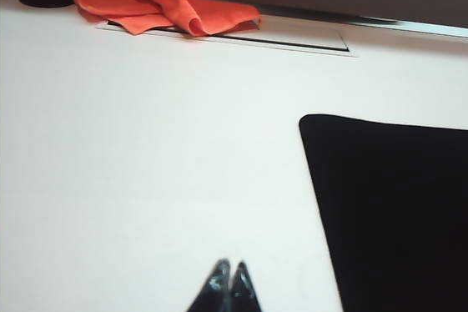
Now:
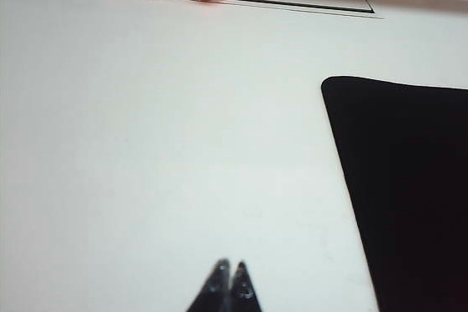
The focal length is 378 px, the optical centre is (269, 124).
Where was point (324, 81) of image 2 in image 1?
[301, 119]
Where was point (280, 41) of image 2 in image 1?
[261, 78]
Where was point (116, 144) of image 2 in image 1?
[98, 183]
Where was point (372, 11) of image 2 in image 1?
[348, 50]
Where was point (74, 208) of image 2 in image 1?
[55, 249]
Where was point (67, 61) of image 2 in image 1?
[51, 98]
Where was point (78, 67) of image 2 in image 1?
[62, 104]
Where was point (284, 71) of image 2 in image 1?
[263, 108]
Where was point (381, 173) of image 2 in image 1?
[355, 210]
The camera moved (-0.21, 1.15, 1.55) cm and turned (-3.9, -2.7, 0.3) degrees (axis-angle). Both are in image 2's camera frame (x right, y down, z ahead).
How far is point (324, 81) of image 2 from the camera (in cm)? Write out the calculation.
Match in image 1: (301, 119)
Lens distortion: small
With the camera's turn undone = (301, 119) rotated by (3.9, 2.7, -0.3) degrees = (319, 93)
Parallax in y = 93 − 81 = 12 px
Pixels from centre = 93 − 124 = -31 px
Depth = (focal length × move down − pixels from centre × move ahead) / parallax = (378 × 1.15 − (-31) × 1.55) / 12 = (434.7 − (-48.05)) / 12 = 482.75 / 12 = 40.2 cm
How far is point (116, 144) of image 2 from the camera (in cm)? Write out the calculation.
Match in image 1: (98, 183)
Lens distortion: small
With the camera's turn undone = (98, 183) rotated by (3.9, 2.7, -0.3) degrees = (121, 157)
Parallax in y = 157 − 144 = 13 px
Pixels from centre = 157 − 124 = 33 px
Depth = (focal length × move down − pixels from centre × move ahead) / parallax = (378 × 1.15 − 33 × 1.55) / 13 = (434.7 − 51.15) / 13 = 383.55 / 13 = 29.5 cm
